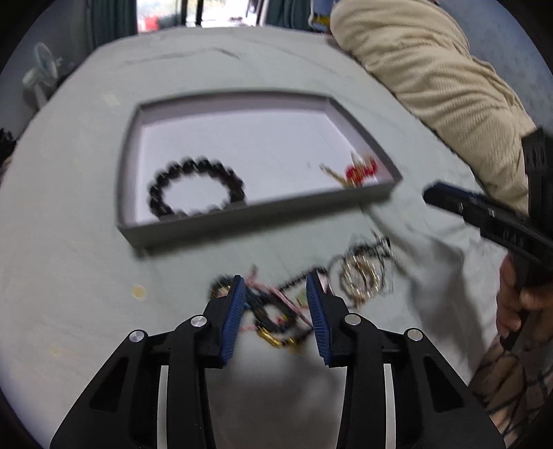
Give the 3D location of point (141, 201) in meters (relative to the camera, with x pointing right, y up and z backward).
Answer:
(-0.117, 0.023, -0.157)

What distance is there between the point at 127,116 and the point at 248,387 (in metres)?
0.339

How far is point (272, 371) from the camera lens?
11.9cm

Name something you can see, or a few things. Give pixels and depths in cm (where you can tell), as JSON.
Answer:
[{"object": "black bead bracelet", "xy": [197, 189]}, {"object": "shallow grey tray", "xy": [241, 216], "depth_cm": 15.6}, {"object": "rolled cream duvet", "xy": [431, 76]}]

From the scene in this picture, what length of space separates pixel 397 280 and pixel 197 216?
18.5 centimetres

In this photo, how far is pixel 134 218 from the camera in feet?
0.482

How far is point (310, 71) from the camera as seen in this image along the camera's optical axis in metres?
0.405

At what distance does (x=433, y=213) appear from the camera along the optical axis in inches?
9.82

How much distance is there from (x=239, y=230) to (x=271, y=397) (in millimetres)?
127

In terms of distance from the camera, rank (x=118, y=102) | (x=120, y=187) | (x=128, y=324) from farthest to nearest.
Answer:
1. (x=118, y=102)
2. (x=120, y=187)
3. (x=128, y=324)

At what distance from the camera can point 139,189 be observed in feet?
0.532

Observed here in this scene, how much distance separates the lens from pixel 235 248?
0.159m

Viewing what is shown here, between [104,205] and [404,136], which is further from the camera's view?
[404,136]

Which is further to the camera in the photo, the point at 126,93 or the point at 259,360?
the point at 126,93

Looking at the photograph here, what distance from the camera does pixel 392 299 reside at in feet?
0.543

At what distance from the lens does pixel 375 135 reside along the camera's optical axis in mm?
306

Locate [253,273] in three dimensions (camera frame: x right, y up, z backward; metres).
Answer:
(-0.017, -0.033, -0.153)

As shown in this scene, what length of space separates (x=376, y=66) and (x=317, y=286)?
829 mm
